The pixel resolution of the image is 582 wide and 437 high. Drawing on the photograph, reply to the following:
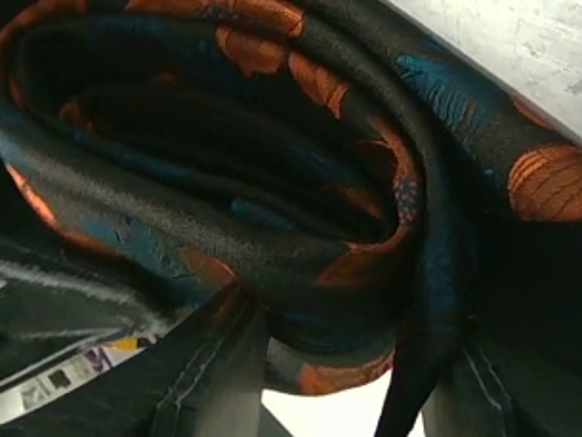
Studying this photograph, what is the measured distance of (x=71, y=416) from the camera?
8.1 cm

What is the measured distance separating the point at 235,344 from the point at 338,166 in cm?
3.8

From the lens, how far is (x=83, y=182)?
133 millimetres

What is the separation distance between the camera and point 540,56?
10.0cm

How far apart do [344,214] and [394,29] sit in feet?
0.114

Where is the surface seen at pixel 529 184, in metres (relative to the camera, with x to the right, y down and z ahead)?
(0.034, -0.005, 0.104)

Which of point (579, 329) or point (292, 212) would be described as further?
point (292, 212)

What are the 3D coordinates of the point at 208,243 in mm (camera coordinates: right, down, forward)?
(-13, 4, 127)

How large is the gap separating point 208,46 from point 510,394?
0.083 metres

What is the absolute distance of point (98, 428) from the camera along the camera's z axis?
0.077 metres

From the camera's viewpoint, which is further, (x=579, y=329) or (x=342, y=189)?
(x=342, y=189)

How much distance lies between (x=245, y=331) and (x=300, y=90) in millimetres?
42

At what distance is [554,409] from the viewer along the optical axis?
0.082 m

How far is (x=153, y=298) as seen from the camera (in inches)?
6.02

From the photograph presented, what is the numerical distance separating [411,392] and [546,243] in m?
0.031

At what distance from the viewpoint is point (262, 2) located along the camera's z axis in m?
0.129

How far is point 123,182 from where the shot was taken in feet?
0.431

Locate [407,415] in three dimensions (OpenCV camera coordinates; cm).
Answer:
(1.8, 3.0, 11.8)

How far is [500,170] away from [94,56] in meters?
0.084

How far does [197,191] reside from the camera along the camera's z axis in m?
0.134
